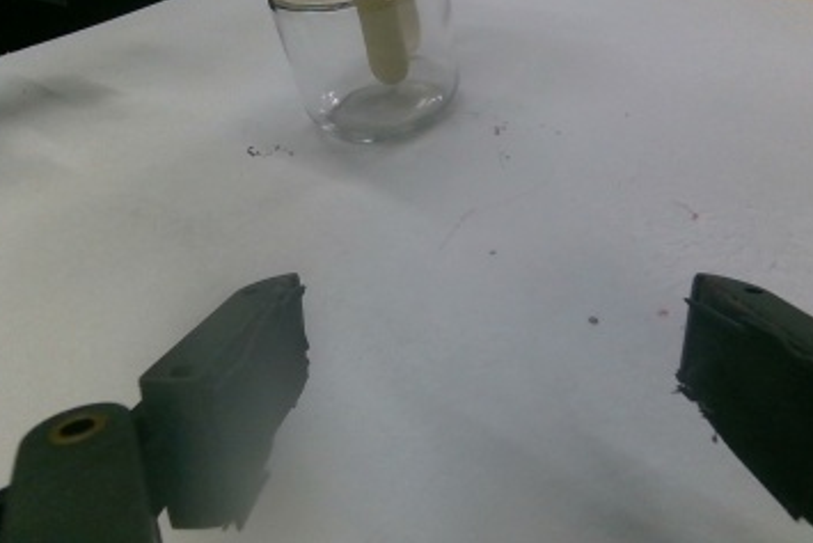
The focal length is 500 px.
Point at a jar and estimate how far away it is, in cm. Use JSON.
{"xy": [362, 67], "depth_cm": 22.8}
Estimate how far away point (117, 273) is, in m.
0.21
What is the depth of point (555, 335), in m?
0.16
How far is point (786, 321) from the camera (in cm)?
7.5
